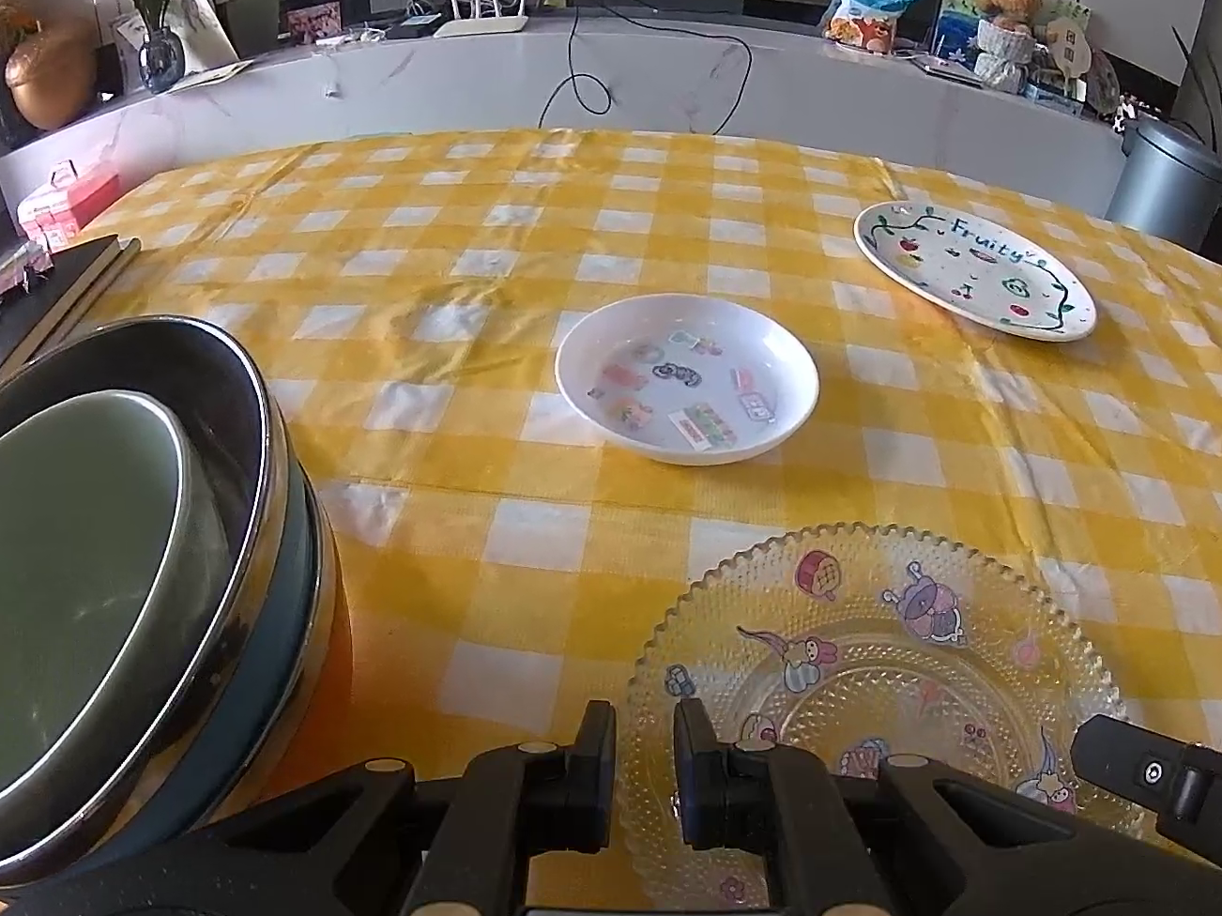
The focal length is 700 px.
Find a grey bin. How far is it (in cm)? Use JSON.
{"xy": [1173, 184], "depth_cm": 99.5}
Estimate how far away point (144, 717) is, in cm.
7.8
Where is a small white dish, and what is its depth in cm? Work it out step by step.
Position in the image: (683, 379)
Edge pixels: (557, 360), (816, 399)
Size in the image = sqrt((816 - 557)^2 + (399 - 360)^2) = 262 px
True size: about 9.3 cm
Distance from the camera = focal length * true size / size in the image = 700 * 9.3 / 262 = 24.8 cm
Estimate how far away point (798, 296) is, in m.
0.305
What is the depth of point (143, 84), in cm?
115.1
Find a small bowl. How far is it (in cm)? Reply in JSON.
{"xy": [63, 578], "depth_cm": 11.7}
